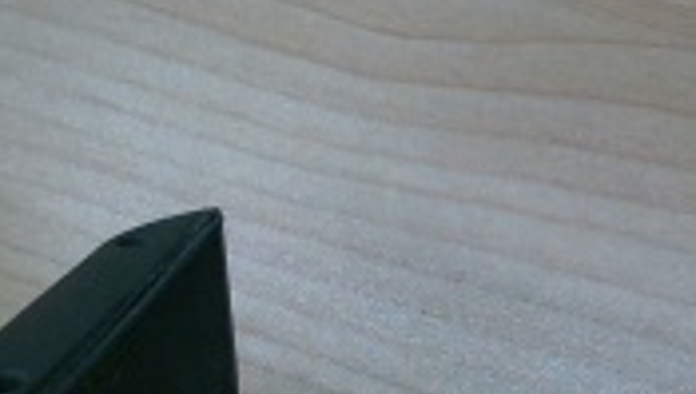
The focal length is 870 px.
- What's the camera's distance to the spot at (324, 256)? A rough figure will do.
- Around 14 cm
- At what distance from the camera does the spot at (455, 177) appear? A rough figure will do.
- Around 14 cm
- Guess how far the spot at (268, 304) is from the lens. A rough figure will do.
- Around 14 cm
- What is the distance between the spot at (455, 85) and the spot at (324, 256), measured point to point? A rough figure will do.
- Around 4 cm
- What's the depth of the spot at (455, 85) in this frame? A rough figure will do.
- Around 14 cm
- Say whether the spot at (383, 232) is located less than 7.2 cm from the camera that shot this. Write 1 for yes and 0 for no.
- 0
